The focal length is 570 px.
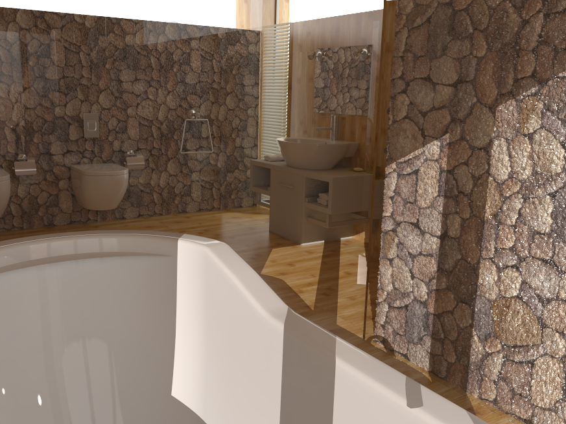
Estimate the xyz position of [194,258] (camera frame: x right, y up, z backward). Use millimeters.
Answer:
(-267, -141, -1735)

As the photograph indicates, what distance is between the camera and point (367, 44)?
4325 mm

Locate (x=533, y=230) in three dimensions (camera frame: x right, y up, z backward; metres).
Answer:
(0.84, -0.06, -1.95)

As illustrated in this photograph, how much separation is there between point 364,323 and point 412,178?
30.0 inches

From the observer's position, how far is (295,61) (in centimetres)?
511

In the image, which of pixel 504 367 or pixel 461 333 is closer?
pixel 504 367

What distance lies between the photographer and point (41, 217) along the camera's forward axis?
15.4 ft

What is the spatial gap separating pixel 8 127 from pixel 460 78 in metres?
3.61

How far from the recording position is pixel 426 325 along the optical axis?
7.83 feet

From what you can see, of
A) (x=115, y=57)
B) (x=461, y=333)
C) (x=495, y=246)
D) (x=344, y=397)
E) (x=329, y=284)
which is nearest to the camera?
(x=344, y=397)

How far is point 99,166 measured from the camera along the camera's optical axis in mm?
4682

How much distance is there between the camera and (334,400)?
48.2 inches

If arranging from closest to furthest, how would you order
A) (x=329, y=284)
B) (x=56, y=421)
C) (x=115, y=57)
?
1. (x=56, y=421)
2. (x=329, y=284)
3. (x=115, y=57)

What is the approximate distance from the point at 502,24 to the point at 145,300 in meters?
1.51

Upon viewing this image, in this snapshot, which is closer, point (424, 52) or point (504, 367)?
point (504, 367)

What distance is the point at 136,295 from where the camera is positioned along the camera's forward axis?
1821 millimetres

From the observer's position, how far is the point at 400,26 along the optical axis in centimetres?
236

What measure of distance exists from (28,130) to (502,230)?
3.78 meters

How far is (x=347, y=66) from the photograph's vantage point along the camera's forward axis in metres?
4.54

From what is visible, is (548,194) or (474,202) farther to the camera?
(474,202)

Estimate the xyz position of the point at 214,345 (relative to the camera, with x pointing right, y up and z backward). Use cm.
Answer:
(-20, -39, -167)

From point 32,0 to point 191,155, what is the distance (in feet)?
5.88

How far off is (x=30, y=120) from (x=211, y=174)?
1672 mm
